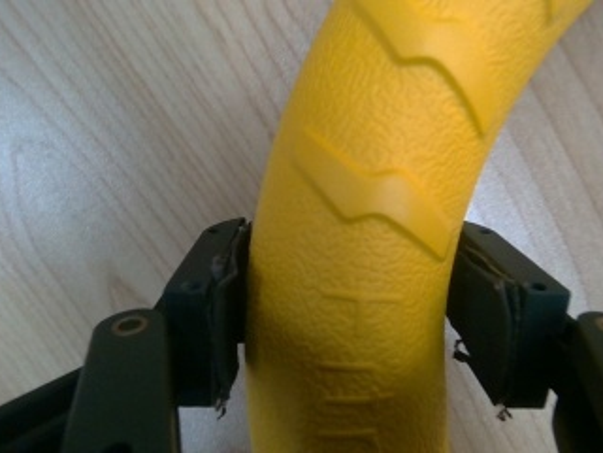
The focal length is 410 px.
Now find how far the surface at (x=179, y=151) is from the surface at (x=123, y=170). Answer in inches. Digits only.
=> 0.6
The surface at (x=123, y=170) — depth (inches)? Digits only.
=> 4.2
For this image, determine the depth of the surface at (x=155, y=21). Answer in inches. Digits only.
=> 4.1
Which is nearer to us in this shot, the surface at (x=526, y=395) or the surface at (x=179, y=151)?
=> surface at (x=526, y=395)
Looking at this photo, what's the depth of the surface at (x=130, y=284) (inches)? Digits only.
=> 4.4
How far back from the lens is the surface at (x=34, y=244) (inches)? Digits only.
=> 4.3
